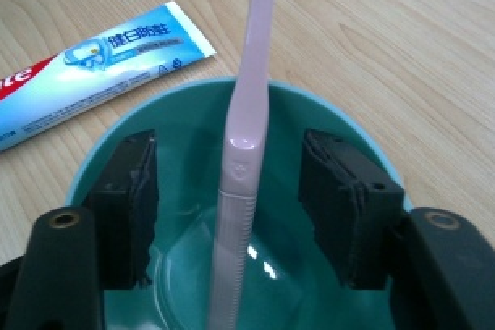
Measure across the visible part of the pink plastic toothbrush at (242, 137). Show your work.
Physical span ~ 1.2 cm
Edges: (225, 135), (266, 140)
Span in pixels = sqrt((266 - 225)**2 + (140 - 135)**2) = 41 px
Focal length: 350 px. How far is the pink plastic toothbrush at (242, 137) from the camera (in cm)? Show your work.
Depth = focal length * physical span / span in pixels = 350 * 1.2 / 41 = 10.2 cm
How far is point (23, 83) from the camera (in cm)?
20.7
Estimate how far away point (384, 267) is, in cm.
7.3
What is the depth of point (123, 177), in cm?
7.5
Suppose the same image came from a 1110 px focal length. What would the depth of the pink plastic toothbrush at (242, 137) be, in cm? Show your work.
Depth = focal length * physical span / span in pixels = 1110 * 1.2 / 41 = 32.5 cm
